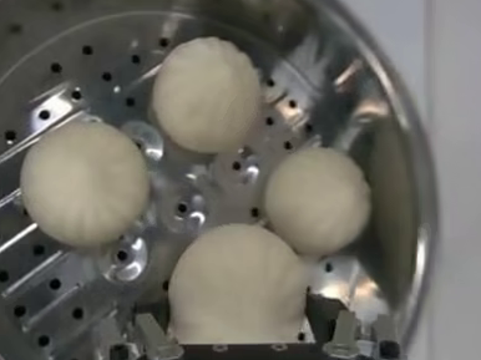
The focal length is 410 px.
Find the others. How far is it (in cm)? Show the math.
Pixel: (206, 94)
Endpoints: (180, 145), (234, 47)
Size in the image = √((234 - 180)² + (145 - 47)²) = 112 px
Physical size ≈ 7.0 cm
Depth = focal length × physical size / size in the image = 410 × 7.0 / 112 = 25.6 cm
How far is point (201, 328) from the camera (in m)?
0.228
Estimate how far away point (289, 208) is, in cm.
28.0
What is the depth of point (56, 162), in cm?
22.0
